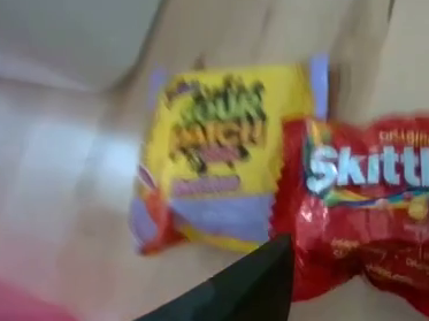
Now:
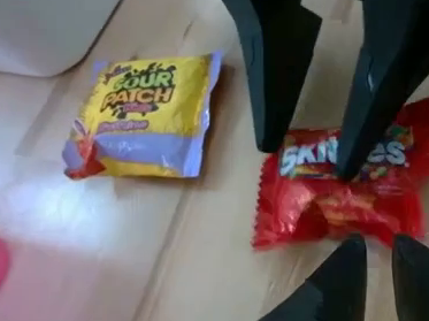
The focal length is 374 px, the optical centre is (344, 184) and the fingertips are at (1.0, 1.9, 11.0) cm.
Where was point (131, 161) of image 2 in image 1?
[223, 236]
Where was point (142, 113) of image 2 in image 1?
[228, 163]
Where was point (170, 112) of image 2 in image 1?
[266, 159]
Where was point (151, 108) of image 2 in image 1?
[239, 155]
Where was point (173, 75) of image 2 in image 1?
[260, 97]
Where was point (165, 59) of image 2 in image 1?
[244, 68]
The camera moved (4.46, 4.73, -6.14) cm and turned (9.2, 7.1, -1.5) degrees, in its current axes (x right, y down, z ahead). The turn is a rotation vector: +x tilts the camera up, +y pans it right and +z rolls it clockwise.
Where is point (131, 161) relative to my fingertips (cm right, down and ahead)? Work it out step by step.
In image 1: (223, 236)
Lens distortion: small
Corrected for the turn = (223, 236) rotated by (-9.2, -7.1, 1.5) degrees = (161, 299)
Parallax in y = 299 − 161 = 138 px
Pixels from centre = 299 − 184 = 115 px
Depth = (focal length × move down − pixels from centre × move ahead) ÷ parallax = (374 × 4.73 − 115 × (-6.14)) ÷ 138 = (1769.02 − (-706.1)) ÷ 138 = 2475.12 ÷ 138 = 17.9 cm
Right of the camera = (x − centre x) × depth ÷ focal length = (131 − 344) × 17.9 ÷ 374 = -10.2 cm
Down from the camera = (y − centre y) × depth ÷ focal length = (161 − 184) × 17.9 ÷ 374 = -1.1 cm
From the fingertips = (right, down, depth) − fingertips = (-10.2, -1.1, 17.9) − (1.0, 1.9, 11.0) = (-11.2, -3.0, 6.9) cm
Is that point where the fingertips would close? no
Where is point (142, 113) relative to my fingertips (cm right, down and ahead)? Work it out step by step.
In image 1: (228, 163)
Lens distortion: small
Corrected for the turn = (228, 163) rotated by (-9.2, -7.1, 1.5) degrees = (174, 220)
Parallax in y = 220 − 113 = 107 px
Pixels from centre = 220 − 184 = 36 px
Depth = (focal length × move down − pixels from centre × move ahead) ÷ parallax = (374 × 4.73 − 36 × (-6.14)) ÷ 107 = (1769.02 − (-221.04)) ÷ 107 = 1990.06 ÷ 107 = 18.6 cm
Right of the camera ≈ -10.2 cm
Down from the camera ≈ -3.6 cm
From the fingertips = (right, down, depth) − fingertips = (-10.2, -3.6, 18.6) − (1.0, 1.9, 11.0) = (-11.2, -5.5, 7.6) cm
Is that point where the fingertips would close? no
